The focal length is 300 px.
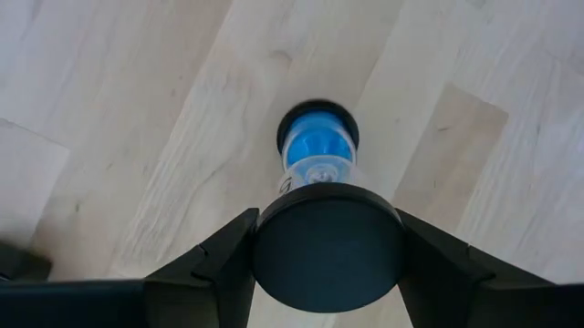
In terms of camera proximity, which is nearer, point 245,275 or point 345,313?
point 245,275

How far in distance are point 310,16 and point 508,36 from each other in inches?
4.78

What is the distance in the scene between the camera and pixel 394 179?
0.587ft

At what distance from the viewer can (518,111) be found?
18.1 cm

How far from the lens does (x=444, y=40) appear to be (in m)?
0.176

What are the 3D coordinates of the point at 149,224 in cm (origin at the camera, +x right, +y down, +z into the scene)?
(-8.4, 3.3, 17.0)

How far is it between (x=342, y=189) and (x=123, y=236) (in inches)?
5.76

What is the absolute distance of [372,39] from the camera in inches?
6.80

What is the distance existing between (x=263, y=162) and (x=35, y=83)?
0.133 meters

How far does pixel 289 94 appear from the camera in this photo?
0.171 meters

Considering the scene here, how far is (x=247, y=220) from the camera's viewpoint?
0.307 feet

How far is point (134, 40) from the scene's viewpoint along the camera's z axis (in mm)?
164

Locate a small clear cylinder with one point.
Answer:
[318, 149]

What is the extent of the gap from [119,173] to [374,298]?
5.93 inches

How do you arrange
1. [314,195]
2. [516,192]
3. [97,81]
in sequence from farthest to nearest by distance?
[516,192], [97,81], [314,195]

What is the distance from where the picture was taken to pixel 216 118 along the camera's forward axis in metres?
0.169

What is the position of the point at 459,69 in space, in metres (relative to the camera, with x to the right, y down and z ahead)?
(0.100, -0.059, 0.177)

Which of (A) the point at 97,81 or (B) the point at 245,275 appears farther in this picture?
(A) the point at 97,81
